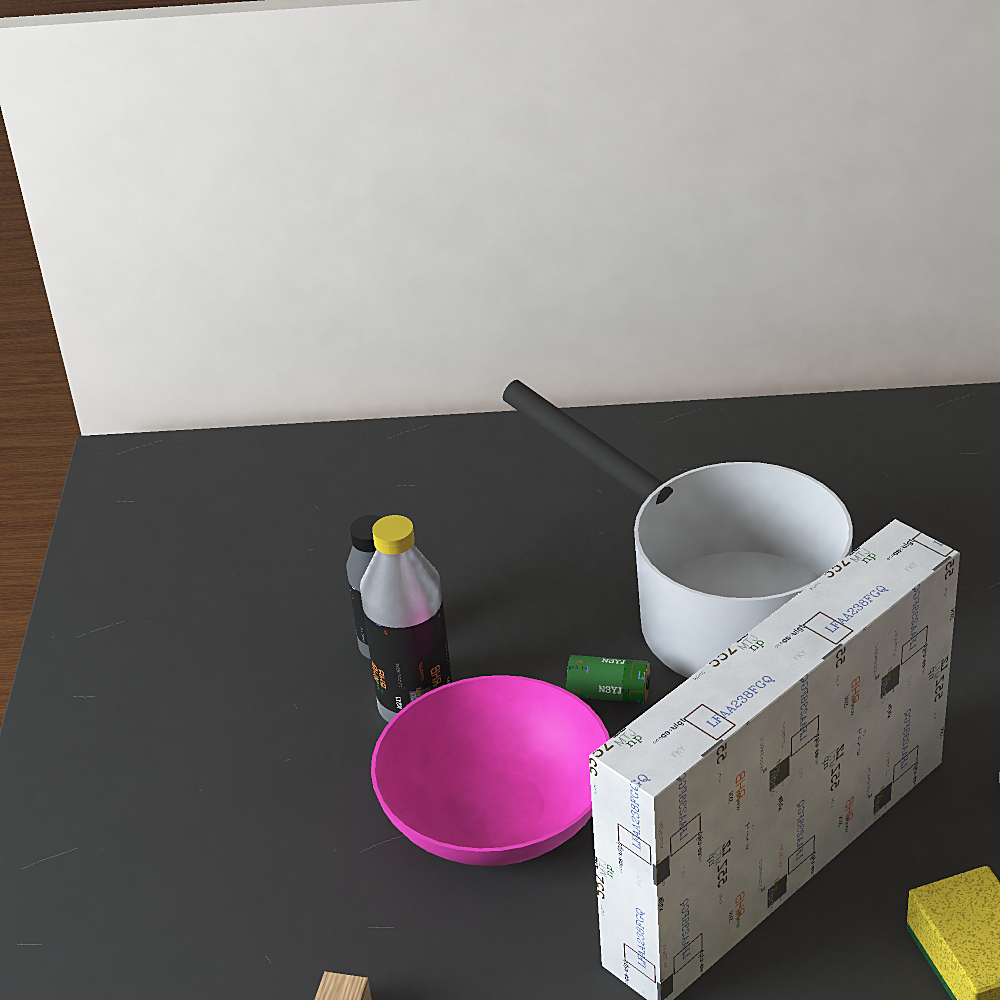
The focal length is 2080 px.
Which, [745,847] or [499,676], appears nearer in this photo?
[745,847]

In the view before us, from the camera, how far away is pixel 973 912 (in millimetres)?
1385

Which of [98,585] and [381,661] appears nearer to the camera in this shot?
[381,661]

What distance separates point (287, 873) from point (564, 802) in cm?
20.9

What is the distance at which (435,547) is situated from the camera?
70.16 inches

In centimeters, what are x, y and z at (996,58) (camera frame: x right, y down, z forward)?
(42.1, -37.5, 176.2)

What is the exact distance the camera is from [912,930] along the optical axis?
1.419 metres

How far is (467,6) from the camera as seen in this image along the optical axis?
68.16 inches

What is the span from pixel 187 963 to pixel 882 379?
2.939ft

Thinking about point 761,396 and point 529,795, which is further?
point 761,396

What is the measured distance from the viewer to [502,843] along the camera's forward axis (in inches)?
59.41

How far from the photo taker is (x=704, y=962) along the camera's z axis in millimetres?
1404

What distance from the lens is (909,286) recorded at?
190.6cm

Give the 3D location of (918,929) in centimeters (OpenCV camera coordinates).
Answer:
(28.3, 29.1, 140.5)

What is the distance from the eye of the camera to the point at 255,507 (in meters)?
1.843

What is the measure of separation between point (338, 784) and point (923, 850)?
435mm

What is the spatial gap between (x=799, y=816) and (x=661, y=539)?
13.68 inches

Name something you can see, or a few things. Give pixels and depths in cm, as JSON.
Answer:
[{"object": "battery", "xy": [608, 678], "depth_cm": 160.1}, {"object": "bowl", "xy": [489, 769], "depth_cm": 156.7}]
